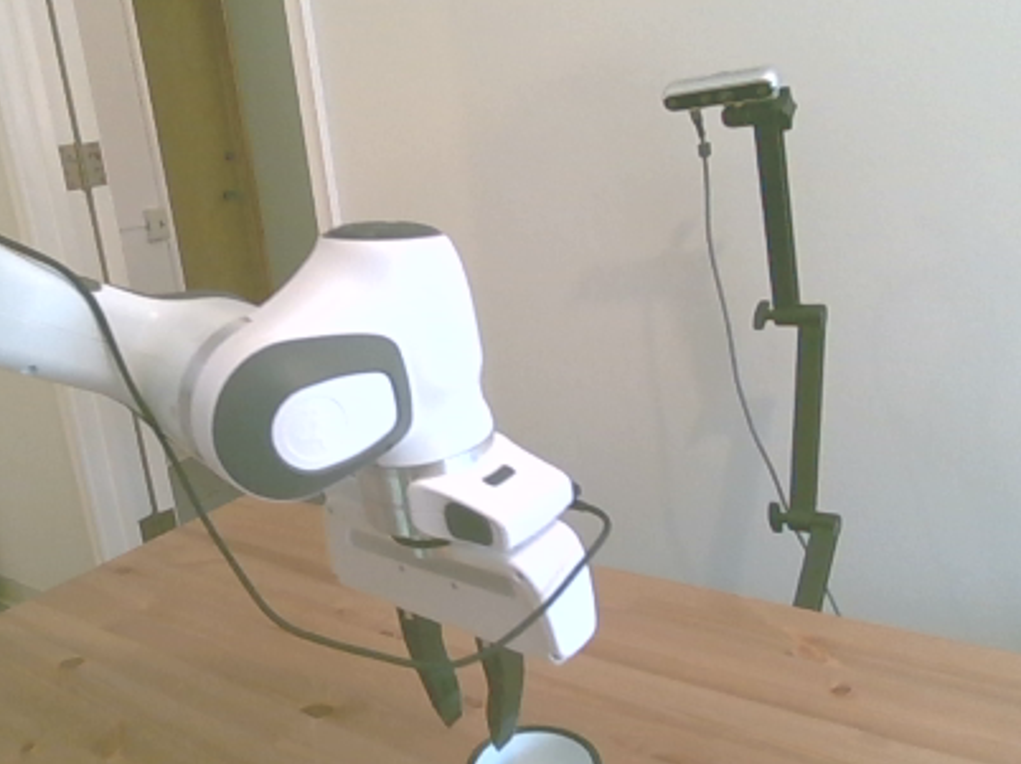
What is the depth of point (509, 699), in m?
0.644
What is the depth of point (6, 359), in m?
0.534
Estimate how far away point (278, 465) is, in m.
0.500
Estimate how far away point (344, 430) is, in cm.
51.0
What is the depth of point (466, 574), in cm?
60.0
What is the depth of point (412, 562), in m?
0.629
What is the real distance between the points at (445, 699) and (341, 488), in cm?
16.0
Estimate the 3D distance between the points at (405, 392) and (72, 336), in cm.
18.6
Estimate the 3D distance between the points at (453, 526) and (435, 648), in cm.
13.9
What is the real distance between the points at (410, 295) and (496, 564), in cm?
16.5
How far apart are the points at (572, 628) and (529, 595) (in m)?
0.030
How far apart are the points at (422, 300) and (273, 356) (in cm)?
9.0
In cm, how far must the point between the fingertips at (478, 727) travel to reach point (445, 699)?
2.9
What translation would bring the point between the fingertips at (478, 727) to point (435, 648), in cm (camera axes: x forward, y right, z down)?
-1.3, -2.9, -5.6
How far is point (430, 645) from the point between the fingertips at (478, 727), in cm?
6.9
